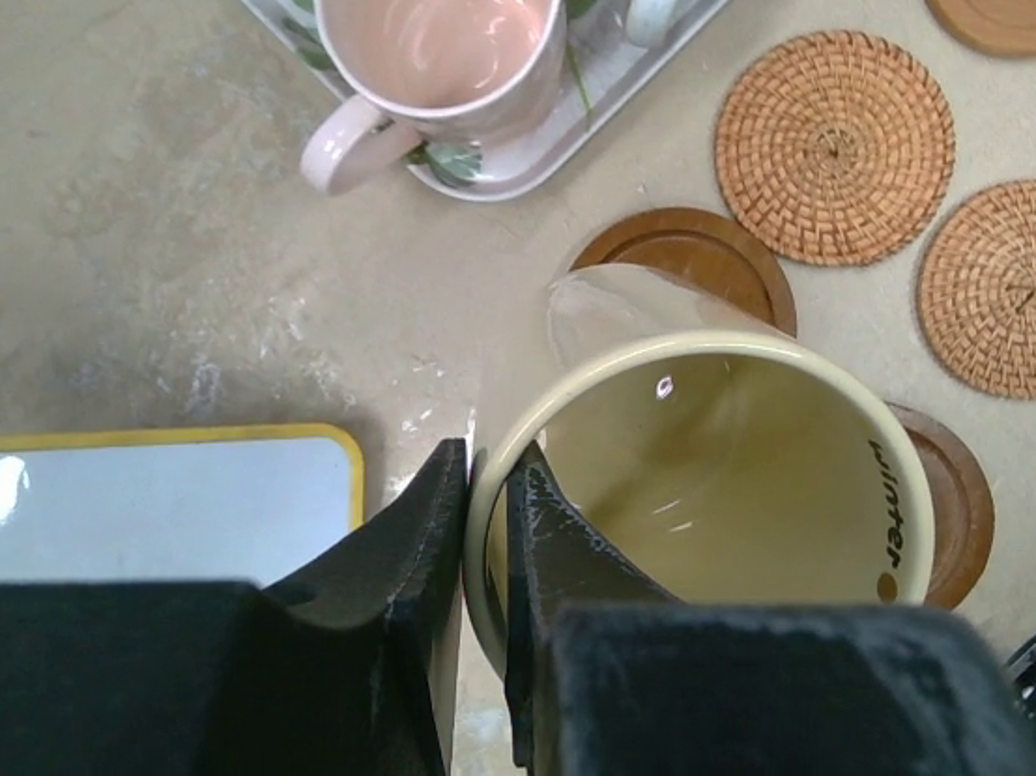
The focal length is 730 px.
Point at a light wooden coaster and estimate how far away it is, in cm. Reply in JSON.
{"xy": [1018, 303], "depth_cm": 32.6}
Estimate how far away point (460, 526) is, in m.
0.113
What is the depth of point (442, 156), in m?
0.343
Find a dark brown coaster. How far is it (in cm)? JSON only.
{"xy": [702, 247], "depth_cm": 33.0}
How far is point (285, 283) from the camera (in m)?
0.353
